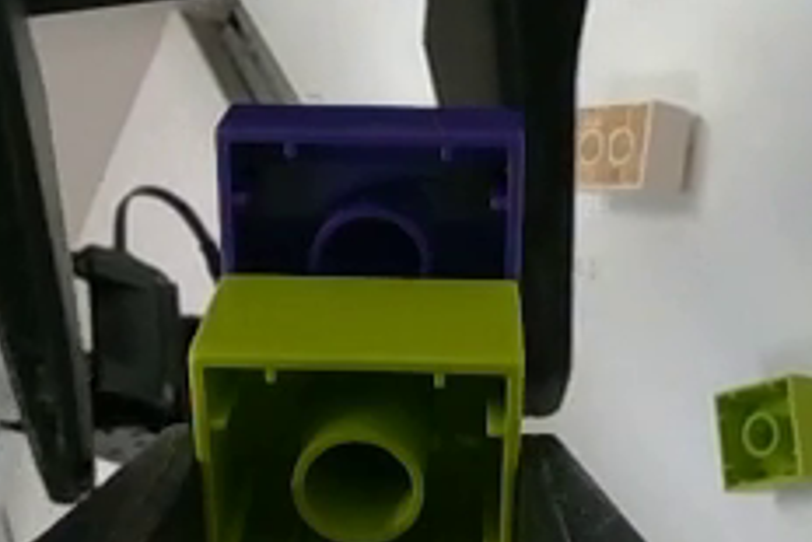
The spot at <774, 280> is 0 mm above the table.
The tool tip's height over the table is 269 mm.
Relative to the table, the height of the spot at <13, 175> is 304 mm.
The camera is 351 mm above the table.
